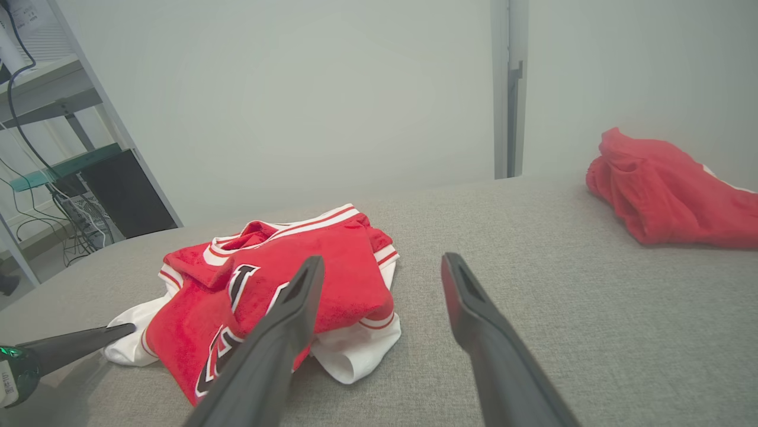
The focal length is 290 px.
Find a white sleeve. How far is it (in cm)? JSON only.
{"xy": [348, 349], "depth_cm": 20.3}
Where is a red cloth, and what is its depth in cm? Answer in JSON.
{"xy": [677, 206], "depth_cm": 24.1}
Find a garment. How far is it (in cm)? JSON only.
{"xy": [204, 300], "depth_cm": 24.3}
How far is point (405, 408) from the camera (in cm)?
18.2
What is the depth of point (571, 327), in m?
0.203
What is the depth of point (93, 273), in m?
0.457
